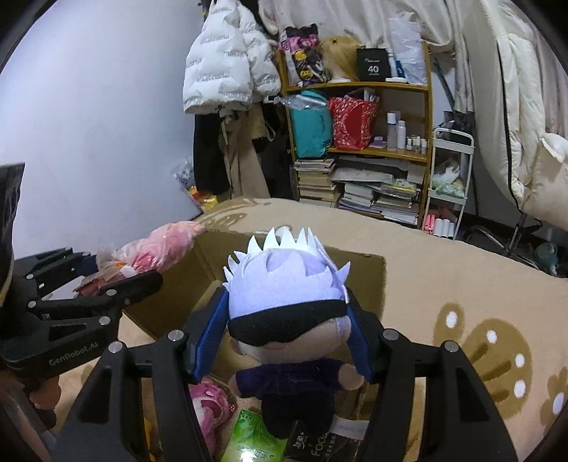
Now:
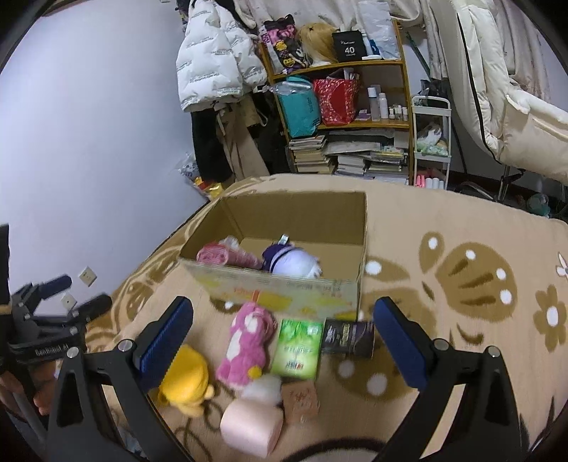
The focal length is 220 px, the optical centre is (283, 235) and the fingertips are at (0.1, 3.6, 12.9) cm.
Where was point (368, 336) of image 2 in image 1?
[349, 449]
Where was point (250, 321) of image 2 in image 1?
[197, 408]
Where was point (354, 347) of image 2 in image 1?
[328, 459]
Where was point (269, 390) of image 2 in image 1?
out of view
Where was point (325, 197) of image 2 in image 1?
[334, 254]
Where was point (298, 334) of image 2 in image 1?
[258, 435]
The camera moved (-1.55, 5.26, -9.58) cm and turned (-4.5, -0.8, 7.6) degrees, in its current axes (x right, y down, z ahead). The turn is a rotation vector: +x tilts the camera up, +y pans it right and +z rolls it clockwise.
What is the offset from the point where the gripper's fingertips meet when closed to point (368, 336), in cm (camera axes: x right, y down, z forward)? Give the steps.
In image 1: (349, 449)
Lens distortion: too large to triangulate
Depth by eye ≈ 22.9 cm
Right of the camera ≈ 10.2 cm
Down from the camera ≈ 12.1 cm
From the fingertips = (right, down, depth) - fingertips = (10.2, 12.1, 22.9) - (0.1, 3.6, 12.9) = (10.1, 8.5, 10.0) cm
Between the fingers? no
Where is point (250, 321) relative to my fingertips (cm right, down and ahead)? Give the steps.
In image 1: (197, 408)
Lens distortion: too large to triangulate
Depth by eye ≈ 24.6 cm
Right of the camera ≈ -4.0 cm
Down from the camera ≈ 10.2 cm
From the fingertips = (right, down, depth) - fingertips = (-4.0, 10.2, 24.6) - (0.1, 3.6, 12.9) = (-4.1, 6.6, 11.7) cm
Between the fingers? no
